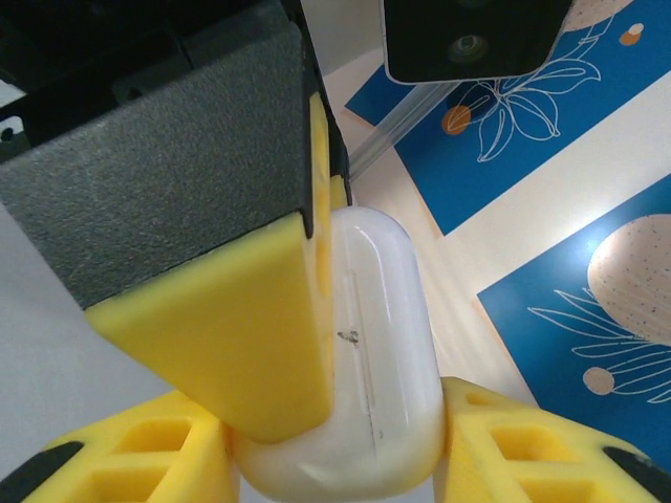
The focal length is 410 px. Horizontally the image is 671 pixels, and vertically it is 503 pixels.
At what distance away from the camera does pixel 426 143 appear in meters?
0.828

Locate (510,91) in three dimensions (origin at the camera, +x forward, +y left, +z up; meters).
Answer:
(0.727, -0.314, 0.284)

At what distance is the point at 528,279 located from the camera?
639 mm

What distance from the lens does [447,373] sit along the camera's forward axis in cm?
69.5

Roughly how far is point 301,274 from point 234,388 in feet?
0.073

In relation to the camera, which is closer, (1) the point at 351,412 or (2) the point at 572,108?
(1) the point at 351,412

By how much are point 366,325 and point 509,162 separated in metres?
0.711

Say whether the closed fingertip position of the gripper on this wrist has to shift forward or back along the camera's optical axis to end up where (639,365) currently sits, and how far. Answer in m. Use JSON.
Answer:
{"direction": "forward", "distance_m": 0.429}

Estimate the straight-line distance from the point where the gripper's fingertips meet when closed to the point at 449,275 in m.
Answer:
0.671

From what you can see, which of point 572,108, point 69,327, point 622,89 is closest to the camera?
point 69,327

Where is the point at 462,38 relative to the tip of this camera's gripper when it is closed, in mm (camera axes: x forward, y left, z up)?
(6, -30, 86)

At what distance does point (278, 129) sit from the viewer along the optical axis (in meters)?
0.061

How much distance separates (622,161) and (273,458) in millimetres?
687

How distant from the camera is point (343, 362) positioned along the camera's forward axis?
73 millimetres

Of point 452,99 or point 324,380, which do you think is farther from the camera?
point 452,99

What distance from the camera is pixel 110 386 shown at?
0.333 m

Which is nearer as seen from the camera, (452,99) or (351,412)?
(351,412)

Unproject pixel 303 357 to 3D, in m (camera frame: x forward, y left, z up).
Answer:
(0.064, 0.005, -0.017)

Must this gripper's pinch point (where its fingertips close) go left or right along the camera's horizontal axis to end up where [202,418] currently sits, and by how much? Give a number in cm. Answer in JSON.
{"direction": "left", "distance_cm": 2.4}

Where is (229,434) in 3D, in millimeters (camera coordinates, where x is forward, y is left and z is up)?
(70, 18, -31)

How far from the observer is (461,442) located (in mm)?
64

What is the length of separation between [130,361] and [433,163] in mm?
643

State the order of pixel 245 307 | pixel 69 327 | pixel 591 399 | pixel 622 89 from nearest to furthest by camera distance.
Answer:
pixel 245 307
pixel 69 327
pixel 591 399
pixel 622 89

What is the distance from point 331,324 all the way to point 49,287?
0.363m

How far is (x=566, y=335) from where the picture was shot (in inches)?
23.06

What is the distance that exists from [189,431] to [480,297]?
2.206ft

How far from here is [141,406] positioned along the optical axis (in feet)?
0.244
